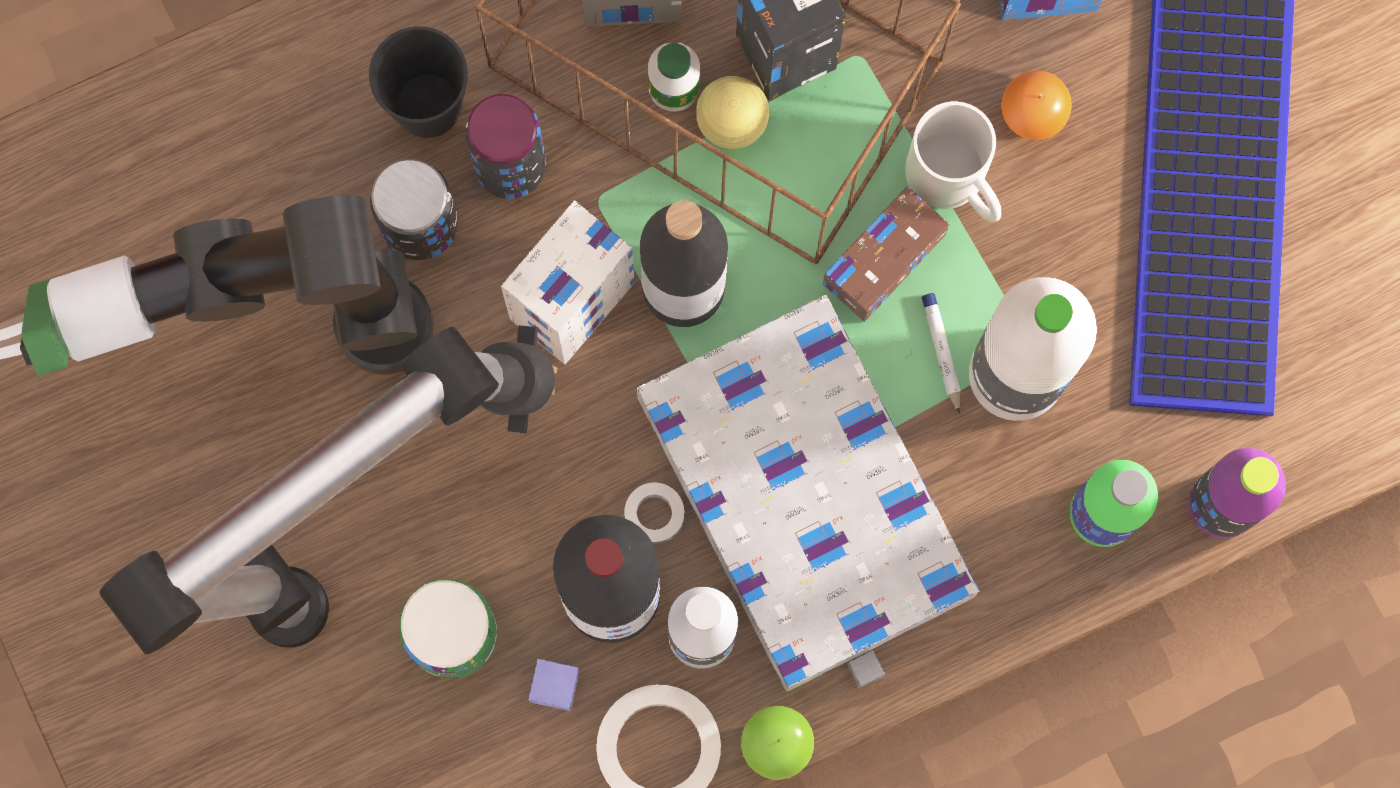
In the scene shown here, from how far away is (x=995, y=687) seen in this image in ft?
12.138

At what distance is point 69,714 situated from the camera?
3.011 meters

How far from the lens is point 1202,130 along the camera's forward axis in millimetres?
3084

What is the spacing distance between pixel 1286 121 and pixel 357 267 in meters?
0.922

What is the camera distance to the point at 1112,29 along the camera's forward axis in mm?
3116

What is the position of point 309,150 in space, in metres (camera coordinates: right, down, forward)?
(-0.359, -0.224, 3.093)

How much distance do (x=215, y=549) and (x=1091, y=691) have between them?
55.56 inches

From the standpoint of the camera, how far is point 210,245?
2.842 meters

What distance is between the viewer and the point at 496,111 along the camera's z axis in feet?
9.670

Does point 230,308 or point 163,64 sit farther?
point 163,64

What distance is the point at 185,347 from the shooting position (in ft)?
10.051

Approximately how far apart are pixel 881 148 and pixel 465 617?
22.29 inches

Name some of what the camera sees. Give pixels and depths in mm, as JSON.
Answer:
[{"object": "box", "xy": [569, 281], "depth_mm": 2908}]

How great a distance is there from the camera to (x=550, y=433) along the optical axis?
3053 millimetres

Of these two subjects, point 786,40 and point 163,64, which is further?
point 163,64

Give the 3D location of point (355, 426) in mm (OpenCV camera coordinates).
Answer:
(-269, 25, 2622)

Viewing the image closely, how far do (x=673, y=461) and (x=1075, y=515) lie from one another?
363mm

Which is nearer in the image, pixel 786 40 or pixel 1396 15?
pixel 786 40
